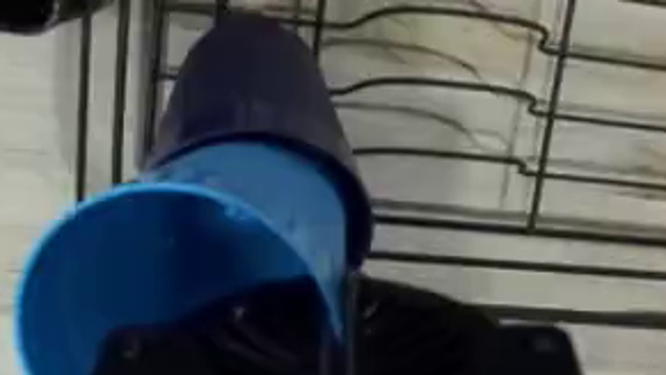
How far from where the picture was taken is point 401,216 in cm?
38.9

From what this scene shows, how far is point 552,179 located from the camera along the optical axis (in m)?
0.394

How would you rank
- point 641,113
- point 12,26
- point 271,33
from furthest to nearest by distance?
point 641,113 > point 271,33 > point 12,26

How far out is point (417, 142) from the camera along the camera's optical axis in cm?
38.3

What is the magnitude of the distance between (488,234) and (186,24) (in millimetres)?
170

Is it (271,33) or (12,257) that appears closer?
(271,33)

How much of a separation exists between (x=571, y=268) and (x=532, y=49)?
0.355 ft

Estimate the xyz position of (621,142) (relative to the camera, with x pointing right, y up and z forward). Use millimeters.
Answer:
(137, 21, 400)

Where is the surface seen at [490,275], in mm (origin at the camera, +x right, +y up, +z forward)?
(76, -43, 405)

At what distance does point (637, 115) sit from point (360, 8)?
14.3cm

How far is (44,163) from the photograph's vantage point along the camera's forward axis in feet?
1.171

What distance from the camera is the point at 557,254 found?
40.9cm

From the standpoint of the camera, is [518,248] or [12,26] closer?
[12,26]

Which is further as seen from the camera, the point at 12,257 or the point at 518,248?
the point at 518,248

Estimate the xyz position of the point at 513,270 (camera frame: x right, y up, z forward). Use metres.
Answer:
(0.088, -0.041, 0.407)

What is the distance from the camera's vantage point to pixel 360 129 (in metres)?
0.377

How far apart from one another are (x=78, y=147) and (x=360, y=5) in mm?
134

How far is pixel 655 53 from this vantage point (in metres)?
0.394

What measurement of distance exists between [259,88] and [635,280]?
251 millimetres

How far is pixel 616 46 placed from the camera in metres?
0.389

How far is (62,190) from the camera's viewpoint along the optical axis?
361mm

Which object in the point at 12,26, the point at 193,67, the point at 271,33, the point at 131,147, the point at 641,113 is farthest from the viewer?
the point at 641,113

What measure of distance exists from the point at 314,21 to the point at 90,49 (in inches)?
3.72
